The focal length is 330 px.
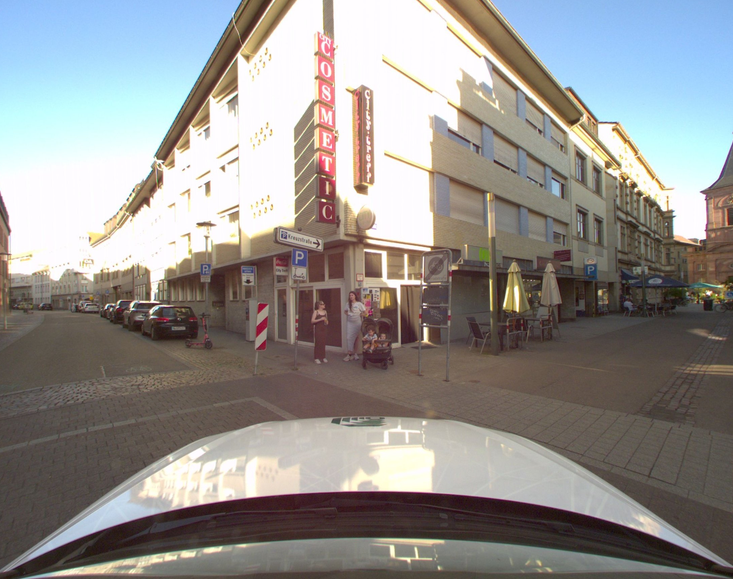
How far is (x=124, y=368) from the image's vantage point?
23.5 feet

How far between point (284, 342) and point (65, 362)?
19.4ft

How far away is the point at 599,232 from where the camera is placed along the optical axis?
25249 mm

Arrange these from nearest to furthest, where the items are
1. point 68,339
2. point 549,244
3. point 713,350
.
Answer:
1. point 713,350
2. point 68,339
3. point 549,244

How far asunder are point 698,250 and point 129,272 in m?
101

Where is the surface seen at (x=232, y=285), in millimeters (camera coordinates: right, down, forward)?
(-6788, -188, 16176)

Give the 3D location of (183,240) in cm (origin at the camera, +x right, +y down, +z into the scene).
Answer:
(-1226, -323, 2135)

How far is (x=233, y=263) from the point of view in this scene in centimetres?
1380

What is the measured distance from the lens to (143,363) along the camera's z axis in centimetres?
801

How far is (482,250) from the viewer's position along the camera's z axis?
11712 millimetres

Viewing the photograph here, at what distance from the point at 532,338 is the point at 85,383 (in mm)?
12803

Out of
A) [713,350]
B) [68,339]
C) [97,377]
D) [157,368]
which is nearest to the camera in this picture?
[97,377]

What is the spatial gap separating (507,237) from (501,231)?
0.63 m

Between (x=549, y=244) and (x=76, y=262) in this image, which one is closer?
(x=549, y=244)

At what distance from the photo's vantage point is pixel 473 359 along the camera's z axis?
844 cm

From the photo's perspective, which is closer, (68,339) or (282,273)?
(282,273)

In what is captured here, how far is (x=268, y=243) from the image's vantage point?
1223 cm

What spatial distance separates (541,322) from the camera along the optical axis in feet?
36.7

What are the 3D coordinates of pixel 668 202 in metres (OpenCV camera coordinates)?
(41.60, -11.87, 47.24)

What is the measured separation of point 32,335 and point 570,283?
29436 mm

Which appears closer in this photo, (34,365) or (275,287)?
(34,365)

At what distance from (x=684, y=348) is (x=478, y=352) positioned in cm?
659

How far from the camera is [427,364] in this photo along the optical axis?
7.71 meters
